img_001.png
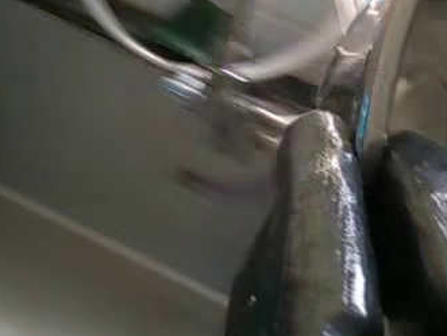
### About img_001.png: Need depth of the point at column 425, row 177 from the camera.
I'd say 7.0 centimetres.

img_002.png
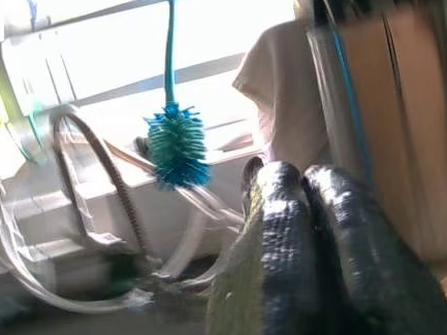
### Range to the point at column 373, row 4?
Somewhere near 31.1 centimetres.

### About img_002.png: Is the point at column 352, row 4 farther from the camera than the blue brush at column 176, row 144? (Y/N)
N.

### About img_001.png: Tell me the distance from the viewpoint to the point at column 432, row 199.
6.6 centimetres or so.

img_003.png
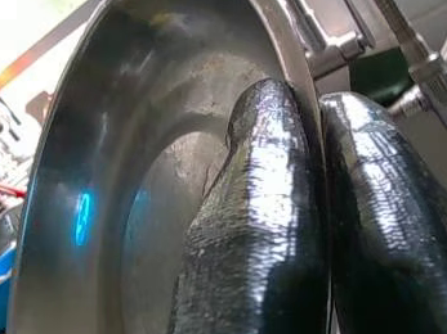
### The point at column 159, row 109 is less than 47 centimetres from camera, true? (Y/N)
Y.

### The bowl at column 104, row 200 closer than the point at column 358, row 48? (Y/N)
Y.

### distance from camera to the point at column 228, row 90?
The depth is 17.5 centimetres.

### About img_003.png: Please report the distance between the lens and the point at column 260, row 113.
The camera is 7.9 centimetres from the point at column 260, row 113.

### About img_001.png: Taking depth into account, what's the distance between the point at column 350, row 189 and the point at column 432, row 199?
Straight line: 1.1 centimetres.

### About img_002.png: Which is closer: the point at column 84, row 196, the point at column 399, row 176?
The point at column 399, row 176.

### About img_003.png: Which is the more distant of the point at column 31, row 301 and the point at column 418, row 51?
I think the point at column 418, row 51.

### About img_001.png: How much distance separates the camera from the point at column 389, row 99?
8.3 centimetres or so.

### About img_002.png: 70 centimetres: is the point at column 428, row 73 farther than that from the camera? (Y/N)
N.

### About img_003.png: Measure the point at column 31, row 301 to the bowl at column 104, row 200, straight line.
Approximately 5.2 centimetres.

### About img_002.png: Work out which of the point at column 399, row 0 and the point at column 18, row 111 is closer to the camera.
It's the point at column 399, row 0.

